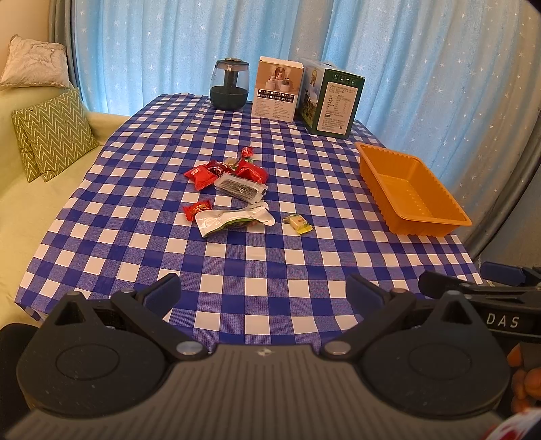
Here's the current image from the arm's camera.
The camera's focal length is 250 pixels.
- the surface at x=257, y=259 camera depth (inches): 13.4
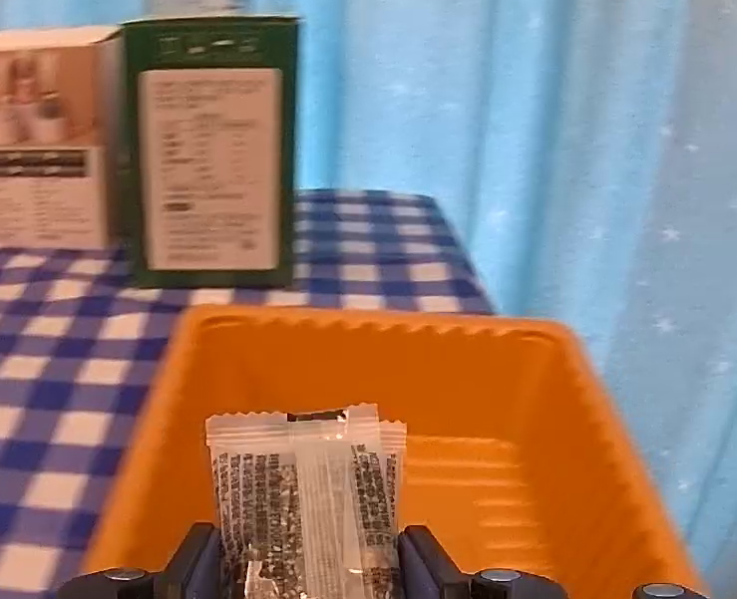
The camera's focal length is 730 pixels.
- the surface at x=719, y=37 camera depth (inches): 27.0
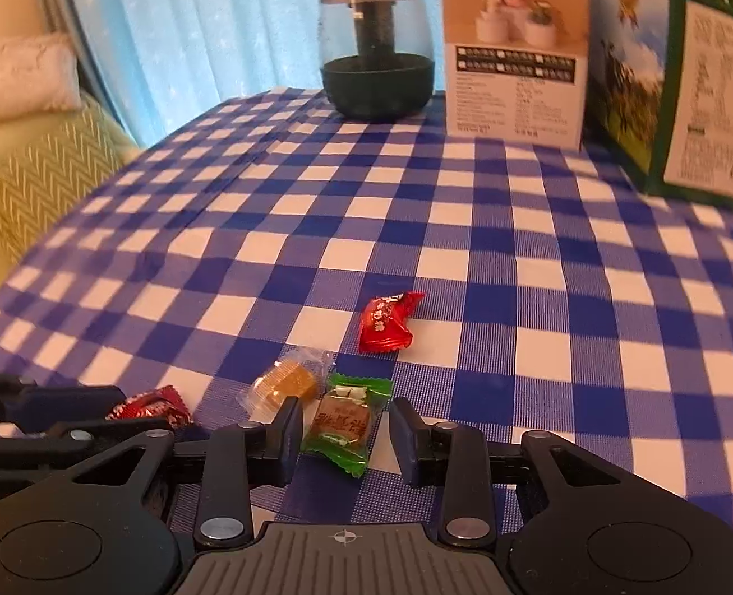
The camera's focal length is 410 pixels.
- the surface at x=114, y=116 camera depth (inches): 42.1
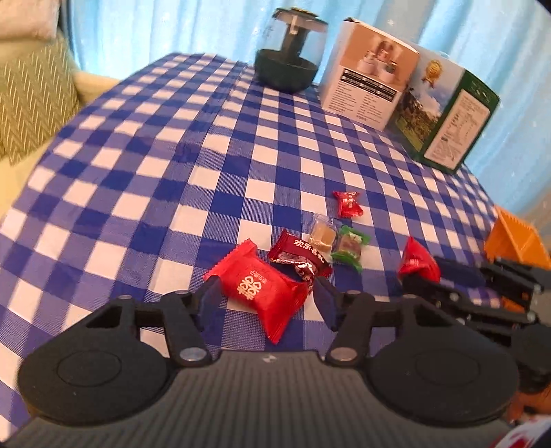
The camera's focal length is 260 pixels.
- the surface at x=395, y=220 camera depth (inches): 10.8
